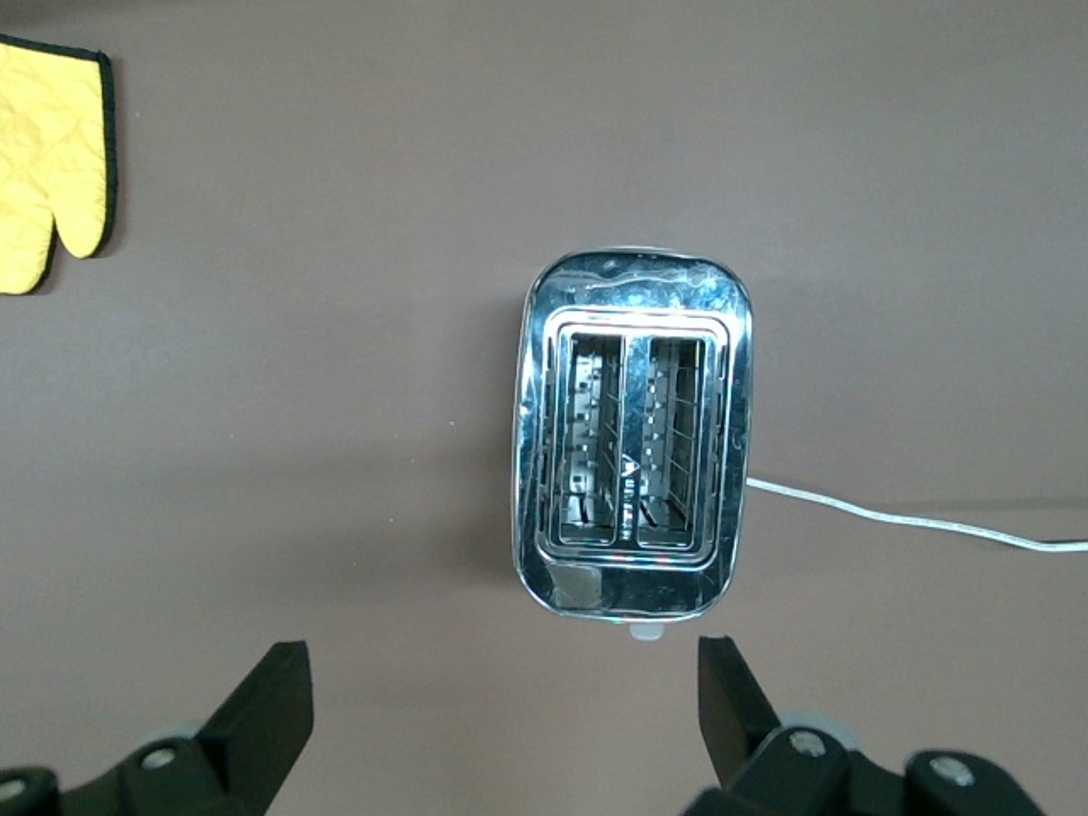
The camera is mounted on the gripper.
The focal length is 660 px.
Question: In the camera's view, should the gripper head right or left to get from the mitt to the toaster?
(A) left (B) right
Answer: B

Question: Suppose the image is rotated 180 degrees. Which of the toaster or the mitt would end up nearer the bottom edge?
(A) the toaster (B) the mitt
Answer: B

Question: To protect a centred gripper from the mitt, on which side should a bumper pad go, left or right?
(A) right (B) left
Answer: B

Question: If the photo is rotated 90 degrees clockwise, which ends up farther right: the mitt or the toaster?
(A) the toaster (B) the mitt
Answer: B

